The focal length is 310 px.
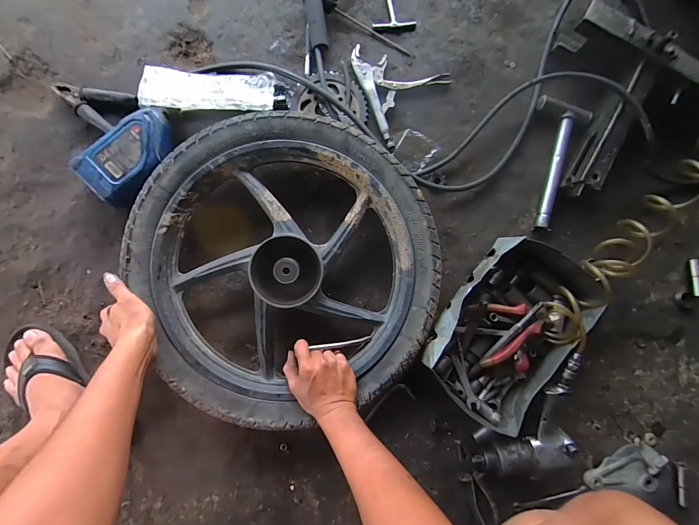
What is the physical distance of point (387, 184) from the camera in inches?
21.68

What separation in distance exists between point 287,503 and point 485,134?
83.5 cm

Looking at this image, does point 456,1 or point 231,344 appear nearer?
point 231,344

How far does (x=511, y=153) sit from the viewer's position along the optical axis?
2.125 feet

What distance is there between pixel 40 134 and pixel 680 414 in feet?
4.65

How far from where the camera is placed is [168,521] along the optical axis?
57.4 cm

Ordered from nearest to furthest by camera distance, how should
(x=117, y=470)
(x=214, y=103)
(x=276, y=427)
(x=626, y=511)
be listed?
1. (x=626, y=511)
2. (x=117, y=470)
3. (x=276, y=427)
4. (x=214, y=103)

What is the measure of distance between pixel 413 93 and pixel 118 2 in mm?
639

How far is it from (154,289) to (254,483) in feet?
1.35

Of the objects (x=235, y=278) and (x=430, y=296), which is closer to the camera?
(x=430, y=296)

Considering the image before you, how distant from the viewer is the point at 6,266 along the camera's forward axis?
59.3 cm

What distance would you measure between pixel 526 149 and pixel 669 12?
546mm

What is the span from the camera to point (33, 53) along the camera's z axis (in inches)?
24.56

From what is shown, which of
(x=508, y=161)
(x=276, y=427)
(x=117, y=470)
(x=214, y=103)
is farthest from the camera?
(x=508, y=161)

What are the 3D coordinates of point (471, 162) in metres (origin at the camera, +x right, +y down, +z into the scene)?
(0.255, -0.210, 0.646)

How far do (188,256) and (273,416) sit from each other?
343 millimetres

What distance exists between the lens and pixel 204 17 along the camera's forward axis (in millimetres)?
643

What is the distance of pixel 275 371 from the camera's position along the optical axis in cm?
57.2

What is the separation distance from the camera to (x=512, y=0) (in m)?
0.69

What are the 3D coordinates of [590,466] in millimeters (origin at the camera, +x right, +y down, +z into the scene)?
(492, 415, 629)

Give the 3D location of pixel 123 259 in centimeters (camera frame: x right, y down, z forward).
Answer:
(-37.8, -0.5, 51.6)

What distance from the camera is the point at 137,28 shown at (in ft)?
2.08

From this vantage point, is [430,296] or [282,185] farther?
[282,185]
